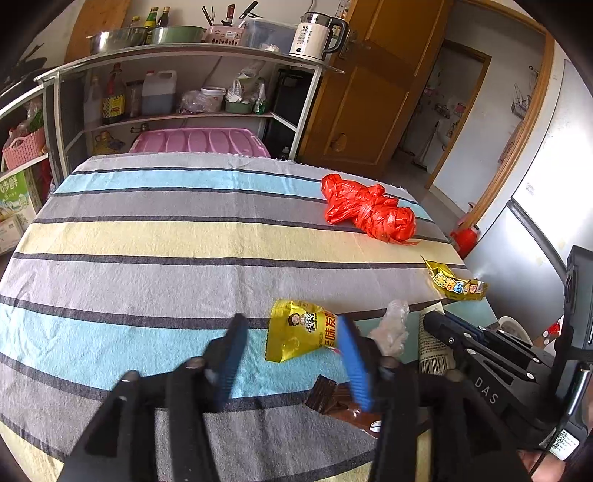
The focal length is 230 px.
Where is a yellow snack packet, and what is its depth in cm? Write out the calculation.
Location: (300, 330)
Edges: (300, 356), (303, 300)
Apparent size = √((303 - 300)² + (356 - 300)²) = 56 px
Real size ≈ 3.2 cm
Distance = focal length · real size / apparent size = 230 · 3.2 / 56 = 13.1 cm
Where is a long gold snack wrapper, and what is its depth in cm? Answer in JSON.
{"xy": [458, 284], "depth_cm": 19.6}
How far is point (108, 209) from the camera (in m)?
0.167
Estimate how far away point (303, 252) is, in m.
0.198
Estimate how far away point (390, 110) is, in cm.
109.9
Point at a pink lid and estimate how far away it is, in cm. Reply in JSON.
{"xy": [200, 141], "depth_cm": 73.7}
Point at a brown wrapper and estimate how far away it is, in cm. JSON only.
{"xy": [345, 402], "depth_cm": 10.4}
